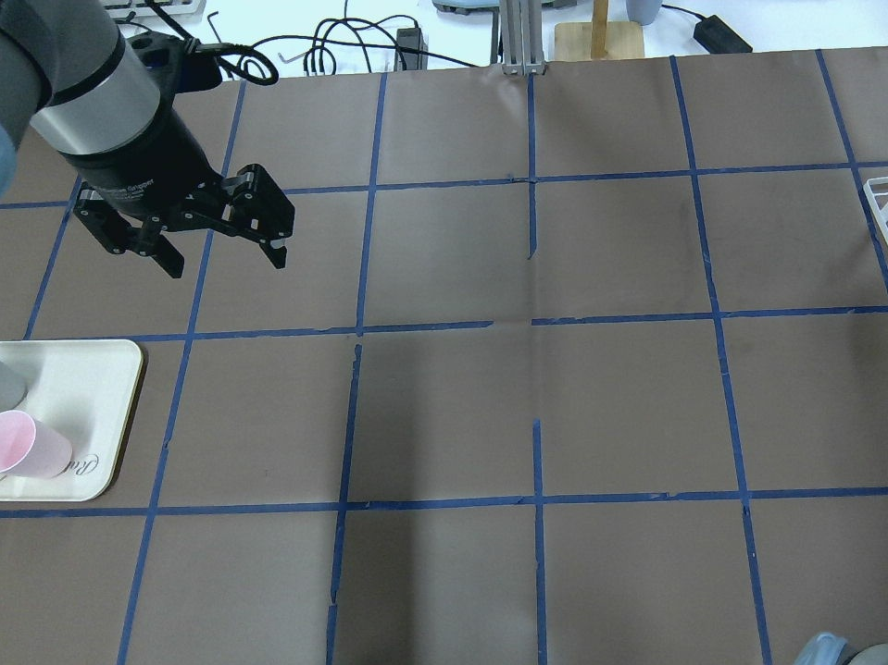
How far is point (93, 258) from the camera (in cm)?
96.6
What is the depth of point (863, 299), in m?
0.871
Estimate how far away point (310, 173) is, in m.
1.010
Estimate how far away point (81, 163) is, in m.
0.413
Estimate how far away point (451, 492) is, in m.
0.794
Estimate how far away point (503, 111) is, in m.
1.040
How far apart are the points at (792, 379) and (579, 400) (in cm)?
27.4
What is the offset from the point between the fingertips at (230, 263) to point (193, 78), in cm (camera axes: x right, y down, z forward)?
1.5, -12.5, -9.4
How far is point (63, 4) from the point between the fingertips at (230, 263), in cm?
25.6
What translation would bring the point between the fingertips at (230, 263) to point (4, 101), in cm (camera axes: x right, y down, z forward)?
2.3, -4.3, -27.7
